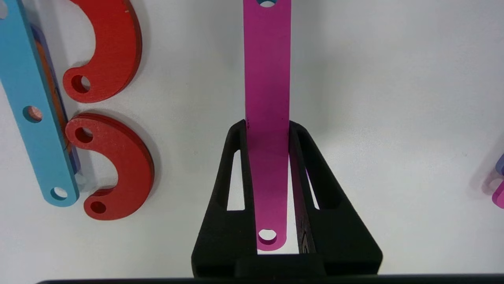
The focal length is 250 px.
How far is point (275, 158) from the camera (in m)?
0.12
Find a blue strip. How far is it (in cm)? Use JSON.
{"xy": [36, 110], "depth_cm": 13.7}
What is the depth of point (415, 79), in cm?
14.5
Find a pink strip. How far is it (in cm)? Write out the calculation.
Pixel: (267, 79)
Edge pixels: (246, 125), (289, 125)
Span in pixels = 289 - 246 = 43 px
Real span: about 2.0 cm
Distance = focal length * real span / span in pixels = 250 * 2.0 / 43 = 11.6 cm
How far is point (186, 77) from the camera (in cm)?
14.2
